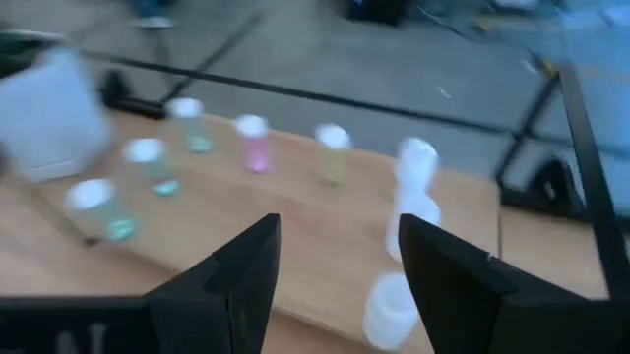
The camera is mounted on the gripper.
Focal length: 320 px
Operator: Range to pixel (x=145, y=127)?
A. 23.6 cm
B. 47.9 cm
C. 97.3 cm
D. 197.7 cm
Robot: B.
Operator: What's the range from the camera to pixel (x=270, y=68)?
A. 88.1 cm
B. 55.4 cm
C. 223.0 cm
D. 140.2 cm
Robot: C.
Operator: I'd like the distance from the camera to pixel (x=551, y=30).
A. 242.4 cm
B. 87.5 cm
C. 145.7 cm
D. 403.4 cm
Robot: A.
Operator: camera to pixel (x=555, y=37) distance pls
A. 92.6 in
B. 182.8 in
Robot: A.
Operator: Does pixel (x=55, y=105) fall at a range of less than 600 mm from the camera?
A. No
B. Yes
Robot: B.
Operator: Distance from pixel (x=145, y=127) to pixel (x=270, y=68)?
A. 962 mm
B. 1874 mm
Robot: B.
